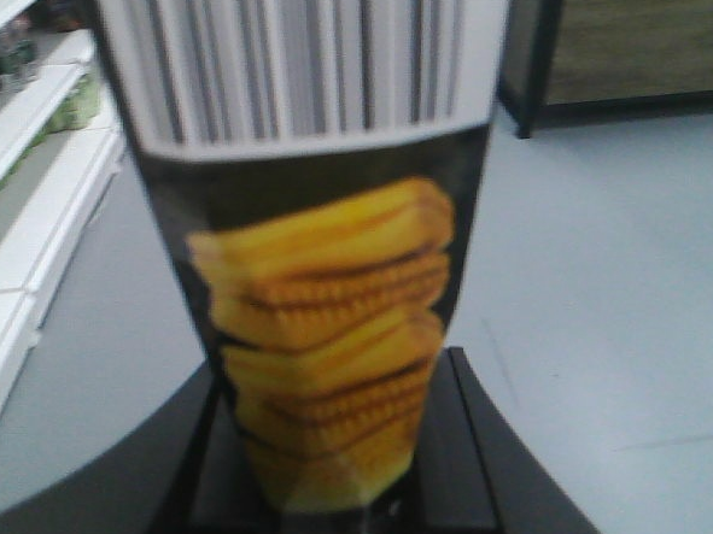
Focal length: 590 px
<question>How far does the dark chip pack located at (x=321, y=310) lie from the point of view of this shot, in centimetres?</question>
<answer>6.8 cm</answer>
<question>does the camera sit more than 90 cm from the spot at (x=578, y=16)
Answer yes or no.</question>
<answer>yes</answer>
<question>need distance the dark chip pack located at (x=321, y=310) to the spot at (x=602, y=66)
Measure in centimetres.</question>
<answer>239.6 cm</answer>
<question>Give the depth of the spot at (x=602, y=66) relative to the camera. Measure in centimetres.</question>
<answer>216.4 cm</answer>
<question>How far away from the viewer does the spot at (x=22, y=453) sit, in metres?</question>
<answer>1.238 m</answer>
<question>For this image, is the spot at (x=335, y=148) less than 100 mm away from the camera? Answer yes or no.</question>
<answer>yes</answer>
